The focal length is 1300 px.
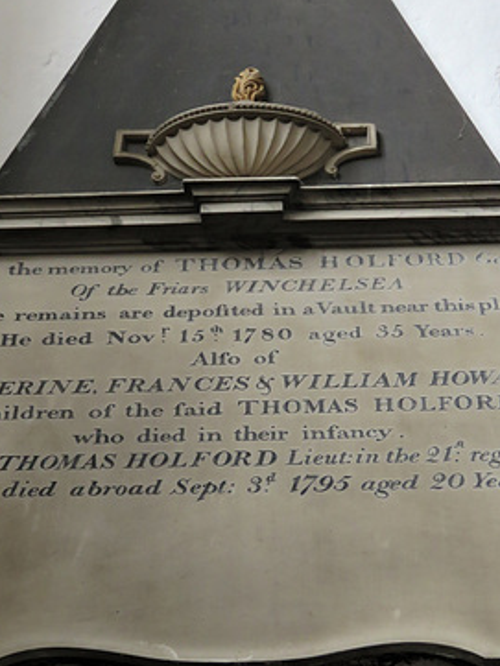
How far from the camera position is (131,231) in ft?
12.3

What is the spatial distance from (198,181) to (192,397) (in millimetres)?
659

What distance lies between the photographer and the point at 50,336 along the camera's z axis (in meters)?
3.58

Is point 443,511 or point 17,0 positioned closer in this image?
point 443,511

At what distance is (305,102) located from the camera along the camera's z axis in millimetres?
4218

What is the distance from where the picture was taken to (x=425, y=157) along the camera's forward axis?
13.3 ft

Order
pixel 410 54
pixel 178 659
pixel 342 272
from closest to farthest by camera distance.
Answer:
pixel 178 659 → pixel 342 272 → pixel 410 54

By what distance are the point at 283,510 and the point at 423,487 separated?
36 cm

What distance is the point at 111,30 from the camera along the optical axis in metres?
4.53

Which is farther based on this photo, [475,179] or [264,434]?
[475,179]

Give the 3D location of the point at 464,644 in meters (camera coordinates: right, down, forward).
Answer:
(0.49, 0.72, 2.96)

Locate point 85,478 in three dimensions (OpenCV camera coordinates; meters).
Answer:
(-0.42, 0.37, 3.29)

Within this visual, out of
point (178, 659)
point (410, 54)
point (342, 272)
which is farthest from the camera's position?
point (410, 54)

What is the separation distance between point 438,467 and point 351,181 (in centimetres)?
110

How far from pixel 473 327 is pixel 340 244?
0.47m

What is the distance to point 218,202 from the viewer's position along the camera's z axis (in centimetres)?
369

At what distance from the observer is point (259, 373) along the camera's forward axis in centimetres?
346

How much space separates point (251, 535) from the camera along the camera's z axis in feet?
10.3

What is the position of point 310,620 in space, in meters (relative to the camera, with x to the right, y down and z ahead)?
(0.14, 0.68, 3.02)

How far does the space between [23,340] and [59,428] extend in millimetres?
323

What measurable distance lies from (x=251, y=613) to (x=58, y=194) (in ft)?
4.64

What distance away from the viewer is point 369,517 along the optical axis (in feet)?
10.4

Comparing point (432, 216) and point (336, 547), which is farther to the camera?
point (432, 216)
